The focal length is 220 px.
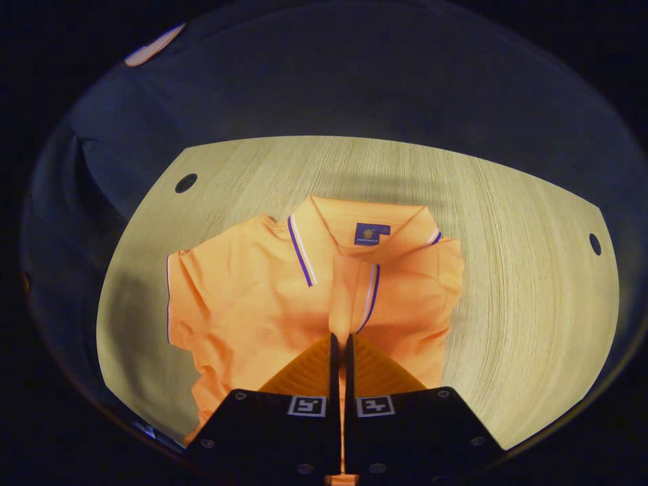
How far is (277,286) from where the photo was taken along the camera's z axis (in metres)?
0.222

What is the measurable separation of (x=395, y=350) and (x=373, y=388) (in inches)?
3.96

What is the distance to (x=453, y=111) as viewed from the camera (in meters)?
0.208

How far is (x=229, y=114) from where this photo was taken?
11.55 inches

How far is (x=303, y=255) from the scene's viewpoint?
23.0 cm

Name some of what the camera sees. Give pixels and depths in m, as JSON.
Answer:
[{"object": "wooden table", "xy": [511, 283], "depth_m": 0.190}]

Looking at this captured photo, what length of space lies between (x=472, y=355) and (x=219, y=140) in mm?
588

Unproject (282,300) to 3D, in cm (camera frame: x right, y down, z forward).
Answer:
(-4.4, 6.8, 21.5)

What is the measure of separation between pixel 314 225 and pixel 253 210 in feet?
0.345

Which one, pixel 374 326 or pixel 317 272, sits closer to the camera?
pixel 374 326

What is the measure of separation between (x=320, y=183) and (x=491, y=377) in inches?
14.41

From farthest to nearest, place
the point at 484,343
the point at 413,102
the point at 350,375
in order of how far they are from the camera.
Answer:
the point at 413,102 > the point at 484,343 > the point at 350,375

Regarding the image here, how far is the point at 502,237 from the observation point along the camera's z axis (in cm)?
21.9

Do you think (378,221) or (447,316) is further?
(378,221)

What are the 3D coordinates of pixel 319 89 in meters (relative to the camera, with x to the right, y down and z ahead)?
(-0.011, -0.242, 0.228)

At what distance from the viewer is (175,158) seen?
1.277 feet

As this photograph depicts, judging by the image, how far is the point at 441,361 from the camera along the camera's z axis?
0.524 ft

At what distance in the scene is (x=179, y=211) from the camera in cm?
32.4
